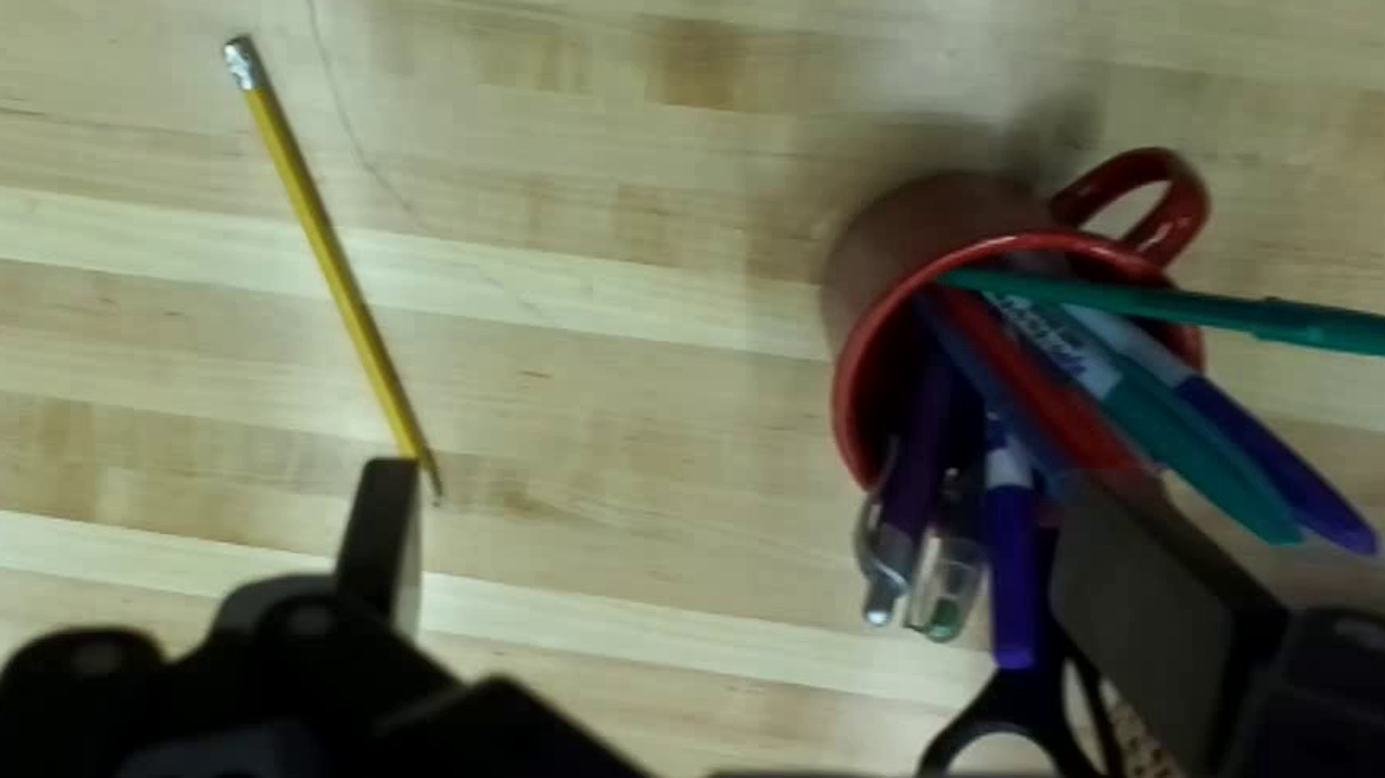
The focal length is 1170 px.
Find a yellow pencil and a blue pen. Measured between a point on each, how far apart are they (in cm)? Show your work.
Yellow pencil: pixel (243, 58), depth ≈ 37.0 cm
Blue pen: pixel (1008, 464), depth ≈ 29.4 cm
Offset across the image ≈ 24.4 cm
Depth offset = 37.0 - 29.4 = 7.6 cm
Straight-line distance = √(offset across the image² + depth offset²) = √(24.4² + 7.6²) = 25.6 cm
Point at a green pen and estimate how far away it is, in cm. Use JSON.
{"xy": [1162, 424], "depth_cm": 28.0}
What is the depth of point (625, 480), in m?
0.420
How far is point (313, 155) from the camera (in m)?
0.386
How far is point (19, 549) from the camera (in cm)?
46.5
